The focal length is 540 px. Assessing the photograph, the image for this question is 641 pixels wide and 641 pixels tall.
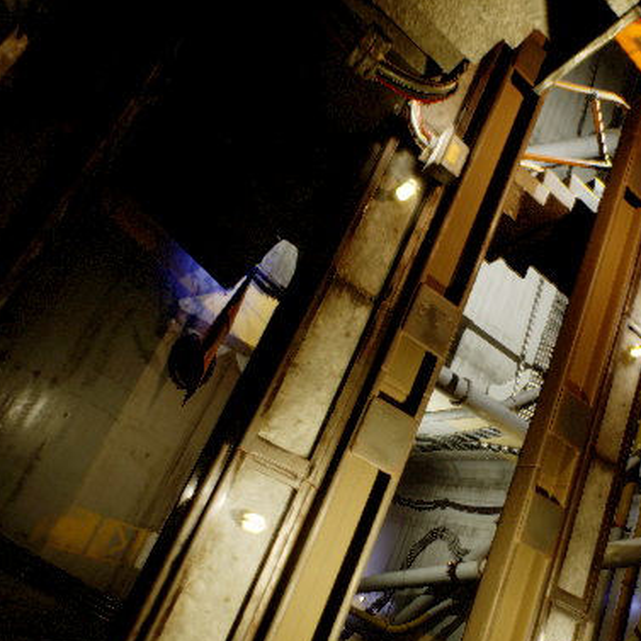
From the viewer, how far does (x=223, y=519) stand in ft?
11.3

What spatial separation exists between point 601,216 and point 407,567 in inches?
546

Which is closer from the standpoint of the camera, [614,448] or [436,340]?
[436,340]

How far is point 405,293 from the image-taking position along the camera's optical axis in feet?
14.6

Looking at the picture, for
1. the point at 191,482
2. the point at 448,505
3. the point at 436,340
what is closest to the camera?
the point at 191,482

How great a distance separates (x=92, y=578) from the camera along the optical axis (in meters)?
7.42

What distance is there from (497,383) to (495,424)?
3.83ft

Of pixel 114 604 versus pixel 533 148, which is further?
pixel 533 148

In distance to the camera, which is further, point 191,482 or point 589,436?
point 589,436

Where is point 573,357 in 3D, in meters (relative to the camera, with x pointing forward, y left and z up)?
(4.94, -2.42, -0.37)

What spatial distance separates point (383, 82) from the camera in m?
3.23

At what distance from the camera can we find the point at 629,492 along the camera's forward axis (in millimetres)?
11191

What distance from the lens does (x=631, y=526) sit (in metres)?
11.0

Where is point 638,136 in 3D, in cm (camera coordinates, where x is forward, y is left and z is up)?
(607, -355, 200)

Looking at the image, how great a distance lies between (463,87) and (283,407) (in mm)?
3387

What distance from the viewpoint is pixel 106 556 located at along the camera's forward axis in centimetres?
756

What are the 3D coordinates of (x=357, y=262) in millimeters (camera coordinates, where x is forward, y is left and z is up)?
(4284, -309, 411)

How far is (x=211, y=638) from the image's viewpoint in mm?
3221

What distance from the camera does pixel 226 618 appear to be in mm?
3284

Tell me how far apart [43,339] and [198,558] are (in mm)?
4366

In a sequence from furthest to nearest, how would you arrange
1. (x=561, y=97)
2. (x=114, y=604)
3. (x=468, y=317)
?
(x=561, y=97)
(x=468, y=317)
(x=114, y=604)

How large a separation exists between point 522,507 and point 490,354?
8.07 m

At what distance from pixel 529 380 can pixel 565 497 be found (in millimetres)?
8141
